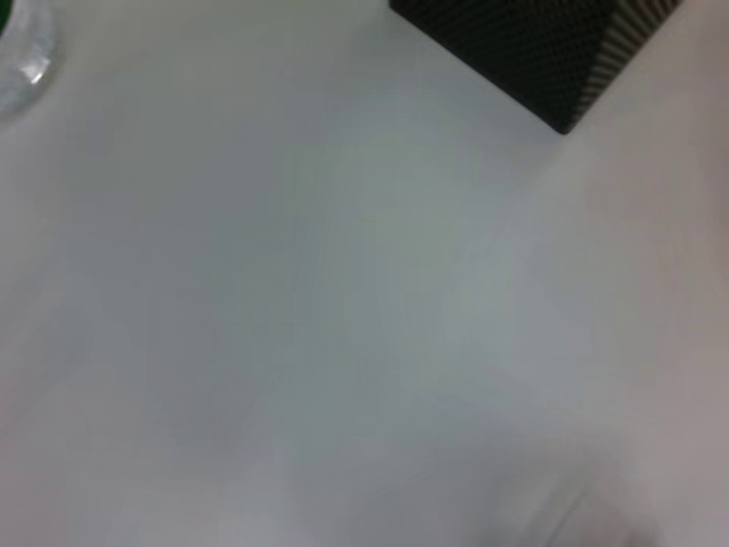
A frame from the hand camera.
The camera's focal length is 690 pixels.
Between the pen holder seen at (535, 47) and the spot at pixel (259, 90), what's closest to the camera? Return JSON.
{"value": "pen holder seen at (535, 47)"}

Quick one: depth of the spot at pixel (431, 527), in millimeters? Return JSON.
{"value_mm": 191}

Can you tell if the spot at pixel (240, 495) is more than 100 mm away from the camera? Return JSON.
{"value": true}

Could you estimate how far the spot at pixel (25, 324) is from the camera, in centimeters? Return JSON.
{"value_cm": 21.9}

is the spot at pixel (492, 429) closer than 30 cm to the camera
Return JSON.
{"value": true}

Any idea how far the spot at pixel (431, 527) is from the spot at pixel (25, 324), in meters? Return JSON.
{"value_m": 0.139}

